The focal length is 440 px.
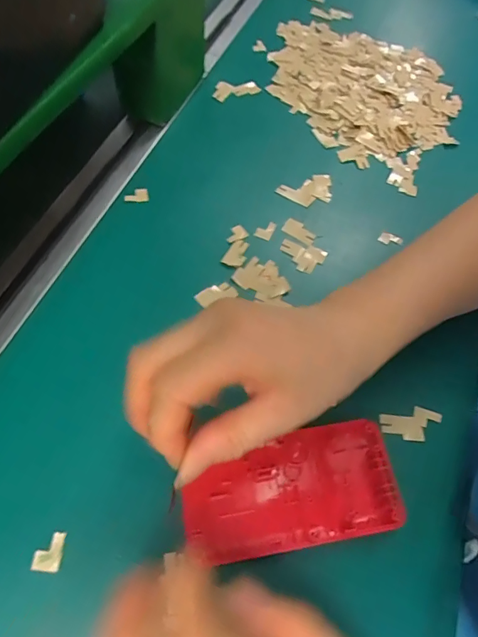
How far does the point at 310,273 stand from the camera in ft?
1.092

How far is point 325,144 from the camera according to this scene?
16.26 inches

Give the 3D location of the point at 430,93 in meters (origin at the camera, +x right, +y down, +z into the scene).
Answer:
(0.203, -0.240, 0.463)

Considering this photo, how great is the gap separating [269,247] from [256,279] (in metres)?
0.034

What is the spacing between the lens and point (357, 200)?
37.7 centimetres

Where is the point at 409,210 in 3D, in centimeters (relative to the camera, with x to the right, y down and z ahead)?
(14.8, -9.3, 37.8)

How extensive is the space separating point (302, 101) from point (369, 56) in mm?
115

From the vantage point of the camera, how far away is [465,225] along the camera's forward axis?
0.284 meters

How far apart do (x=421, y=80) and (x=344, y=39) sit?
0.323 feet

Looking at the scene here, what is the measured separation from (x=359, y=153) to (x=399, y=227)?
0.289 ft

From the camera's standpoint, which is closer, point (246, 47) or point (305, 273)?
point (305, 273)

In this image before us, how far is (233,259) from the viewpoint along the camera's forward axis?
32.7cm

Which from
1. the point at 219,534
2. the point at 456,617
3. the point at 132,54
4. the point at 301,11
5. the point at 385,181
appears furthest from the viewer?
the point at 301,11

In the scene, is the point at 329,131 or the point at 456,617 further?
the point at 329,131

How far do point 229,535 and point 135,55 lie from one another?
0.355m

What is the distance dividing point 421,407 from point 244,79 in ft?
1.173

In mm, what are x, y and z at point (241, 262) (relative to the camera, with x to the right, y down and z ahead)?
(2, -42, 329)

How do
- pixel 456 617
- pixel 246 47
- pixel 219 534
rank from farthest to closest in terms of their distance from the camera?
pixel 246 47 → pixel 456 617 → pixel 219 534

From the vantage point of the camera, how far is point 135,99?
38.0 cm

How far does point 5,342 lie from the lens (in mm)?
290

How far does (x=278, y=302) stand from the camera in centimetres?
31.9

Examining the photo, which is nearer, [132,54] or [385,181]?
[132,54]

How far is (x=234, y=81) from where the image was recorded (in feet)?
1.436
